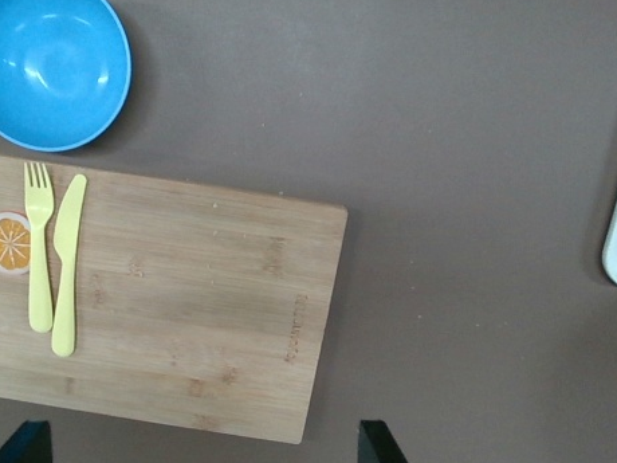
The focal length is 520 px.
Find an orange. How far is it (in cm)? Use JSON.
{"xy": [7, 228], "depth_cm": 46.4}
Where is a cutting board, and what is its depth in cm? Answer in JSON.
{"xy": [205, 282], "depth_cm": 47.2}
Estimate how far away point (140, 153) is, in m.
0.461
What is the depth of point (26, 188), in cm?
45.3
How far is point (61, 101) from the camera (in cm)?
43.9
